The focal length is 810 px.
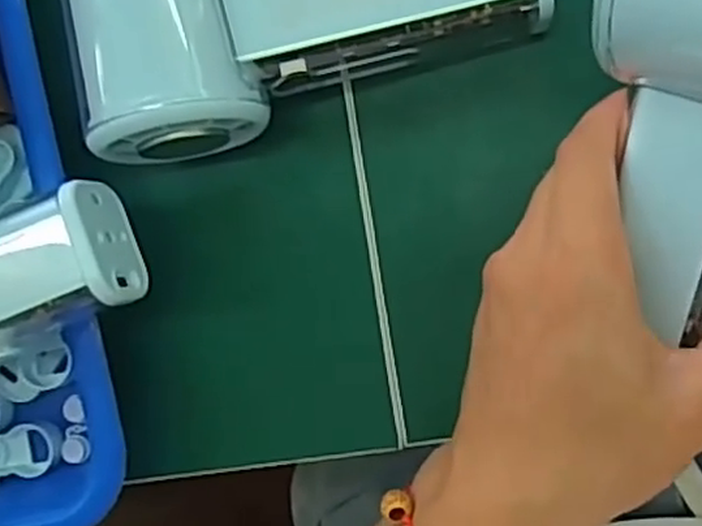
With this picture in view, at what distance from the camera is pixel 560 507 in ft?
0.718

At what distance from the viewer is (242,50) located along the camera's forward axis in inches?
9.98

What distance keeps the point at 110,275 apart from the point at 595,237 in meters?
0.144

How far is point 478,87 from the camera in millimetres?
278

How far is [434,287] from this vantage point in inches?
11.31

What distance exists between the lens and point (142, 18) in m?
0.258

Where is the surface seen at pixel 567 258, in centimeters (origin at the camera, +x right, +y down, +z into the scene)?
(5.7, -0.1, 20.9)

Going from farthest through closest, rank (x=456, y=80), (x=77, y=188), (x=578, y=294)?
1. (x=456, y=80)
2. (x=77, y=188)
3. (x=578, y=294)

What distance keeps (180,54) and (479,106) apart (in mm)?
101

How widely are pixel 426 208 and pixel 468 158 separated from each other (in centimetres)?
2.3

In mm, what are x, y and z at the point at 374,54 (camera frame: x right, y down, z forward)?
(8, -68, 261)

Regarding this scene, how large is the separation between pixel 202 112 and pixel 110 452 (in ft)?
0.395

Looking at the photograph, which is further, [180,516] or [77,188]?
[180,516]

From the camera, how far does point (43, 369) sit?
0.307 m

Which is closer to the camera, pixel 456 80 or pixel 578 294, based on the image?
pixel 578 294

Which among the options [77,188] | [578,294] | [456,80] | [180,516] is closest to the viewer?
[578,294]

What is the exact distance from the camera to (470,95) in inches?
11.00

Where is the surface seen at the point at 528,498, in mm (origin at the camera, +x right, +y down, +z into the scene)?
(49, 64, 220)

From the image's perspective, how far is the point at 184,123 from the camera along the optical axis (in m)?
0.253

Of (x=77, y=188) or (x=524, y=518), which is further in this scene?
(x=77, y=188)

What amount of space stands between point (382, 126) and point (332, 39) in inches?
1.53

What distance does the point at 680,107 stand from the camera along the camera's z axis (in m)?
0.200
